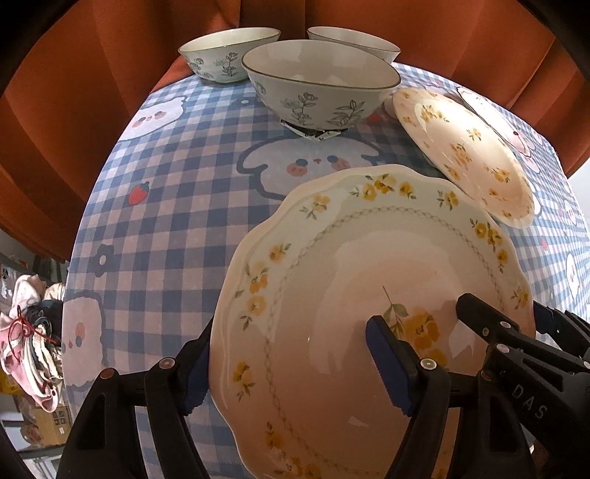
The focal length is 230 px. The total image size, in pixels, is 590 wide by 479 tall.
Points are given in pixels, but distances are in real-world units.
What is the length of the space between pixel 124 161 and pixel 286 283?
0.220 metres

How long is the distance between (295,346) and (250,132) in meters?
0.185

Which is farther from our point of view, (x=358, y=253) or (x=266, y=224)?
(x=358, y=253)

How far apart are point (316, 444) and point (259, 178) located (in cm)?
17.8

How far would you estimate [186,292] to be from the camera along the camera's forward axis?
0.131 meters

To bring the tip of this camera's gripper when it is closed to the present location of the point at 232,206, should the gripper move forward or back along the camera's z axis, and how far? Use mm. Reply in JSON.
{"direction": "forward", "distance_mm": 24}

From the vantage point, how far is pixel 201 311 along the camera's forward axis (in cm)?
12.7

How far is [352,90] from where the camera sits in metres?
0.106

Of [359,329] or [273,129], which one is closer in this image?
[359,329]

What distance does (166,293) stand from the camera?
0.130 meters

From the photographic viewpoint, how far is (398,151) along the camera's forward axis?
186mm

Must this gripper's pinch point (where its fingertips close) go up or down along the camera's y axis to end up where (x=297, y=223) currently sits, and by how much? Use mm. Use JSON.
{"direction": "up", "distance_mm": 51}

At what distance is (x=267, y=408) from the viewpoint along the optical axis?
84mm

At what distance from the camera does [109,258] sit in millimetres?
135

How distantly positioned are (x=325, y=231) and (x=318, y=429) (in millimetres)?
104

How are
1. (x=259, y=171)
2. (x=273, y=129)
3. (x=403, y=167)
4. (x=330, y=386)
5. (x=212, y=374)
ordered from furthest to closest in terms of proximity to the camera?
(x=273, y=129), (x=259, y=171), (x=403, y=167), (x=330, y=386), (x=212, y=374)

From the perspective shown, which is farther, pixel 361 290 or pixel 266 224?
pixel 361 290

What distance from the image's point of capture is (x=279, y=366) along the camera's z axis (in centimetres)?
9.9

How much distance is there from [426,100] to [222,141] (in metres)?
0.236

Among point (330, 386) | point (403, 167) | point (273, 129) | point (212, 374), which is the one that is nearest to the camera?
point (212, 374)

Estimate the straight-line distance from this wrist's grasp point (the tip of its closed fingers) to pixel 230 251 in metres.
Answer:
0.058

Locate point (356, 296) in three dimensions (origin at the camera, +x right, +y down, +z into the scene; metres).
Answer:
(0.032, 0.021, 0.120)

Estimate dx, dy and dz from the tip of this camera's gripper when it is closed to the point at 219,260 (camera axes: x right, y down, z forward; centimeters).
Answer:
(-5.0, -3.3, 0.9)

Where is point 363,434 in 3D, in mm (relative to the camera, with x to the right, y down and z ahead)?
(35, 94, 90)

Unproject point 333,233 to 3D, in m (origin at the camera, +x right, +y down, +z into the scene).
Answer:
(0.020, -0.013, 0.122)

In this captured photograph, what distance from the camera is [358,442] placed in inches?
3.46
